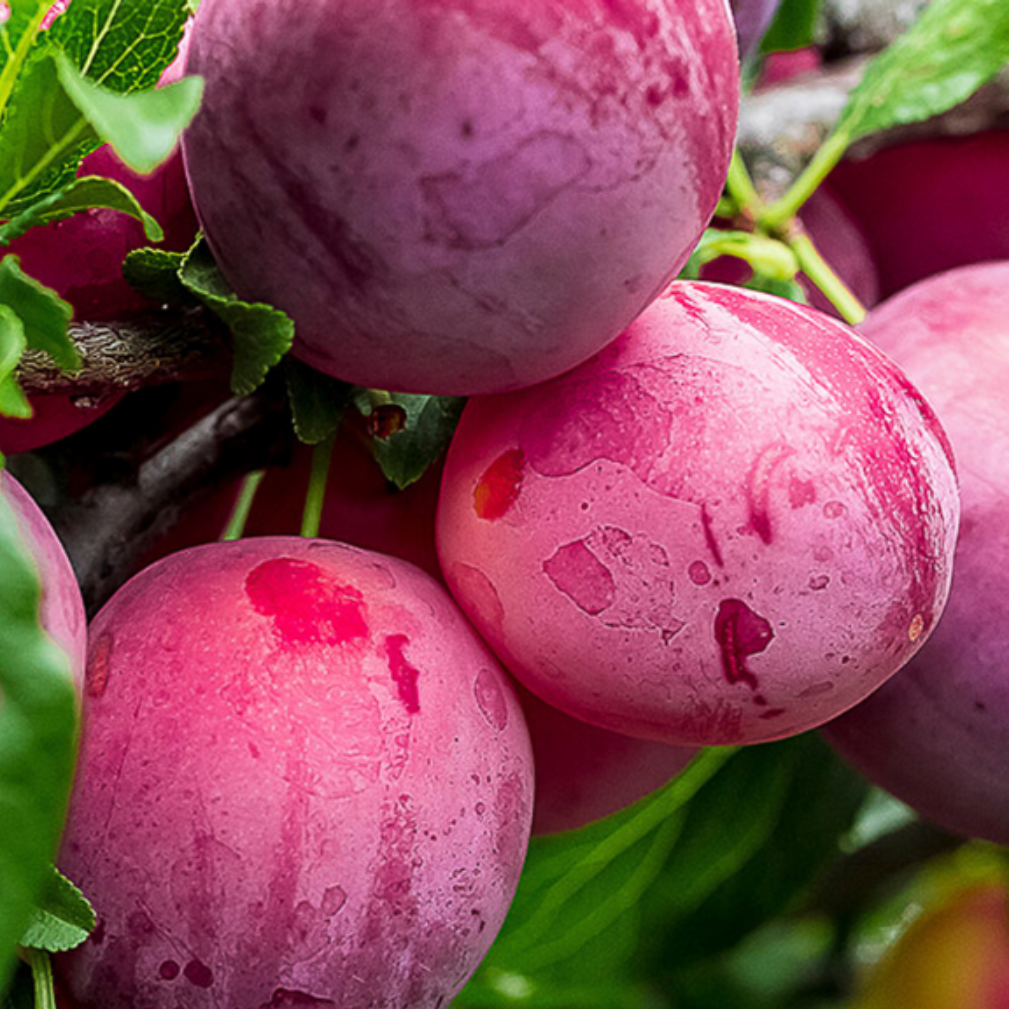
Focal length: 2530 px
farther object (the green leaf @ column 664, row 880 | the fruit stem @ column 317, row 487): The green leaf.
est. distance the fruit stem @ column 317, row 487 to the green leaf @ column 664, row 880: 9.1 centimetres.
